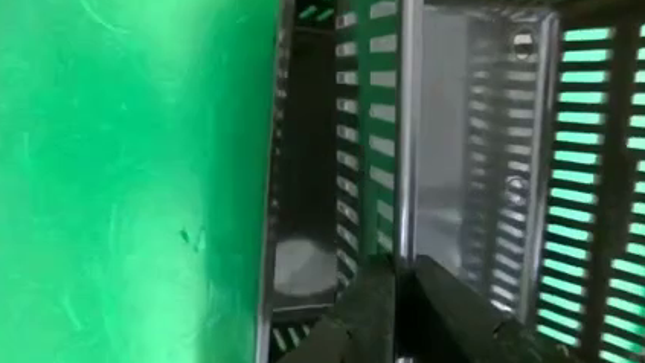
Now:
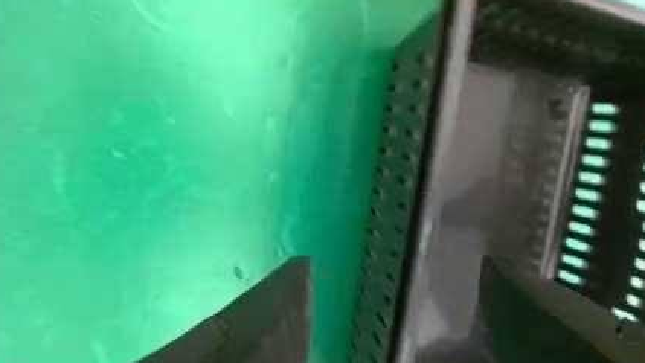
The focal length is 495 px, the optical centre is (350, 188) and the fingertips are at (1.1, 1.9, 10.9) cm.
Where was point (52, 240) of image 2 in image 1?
[24, 209]
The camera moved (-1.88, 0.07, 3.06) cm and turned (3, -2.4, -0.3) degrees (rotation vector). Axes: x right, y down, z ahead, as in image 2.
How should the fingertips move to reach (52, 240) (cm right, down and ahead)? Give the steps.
Match in image 1: (24, 209)
Lens distortion: small
Corrected for the turn = (24, 209) rotated by (-3, 2.4, 0.3) degrees = (52, 233)
Parallax in y = 233 - 240 = -7 px, too small to triangulate
Depth ≈ 13.9 cm
Right of the camera = (x - centre x) * depth / focal length = (52 - 350) * 13.9 / 495 = -8.4 cm
Down from the camera = (y - centre y) * depth / focal length = (240 - 188) * 13.9 / 495 = 1.5 cm
Offset = (right, down, depth) - fingertips = (-8.4, 1.5, 13.9) - (1.1, 1.9, 10.9) = (-9.5, -0.4, 3.0) cm
Between the fingers? no
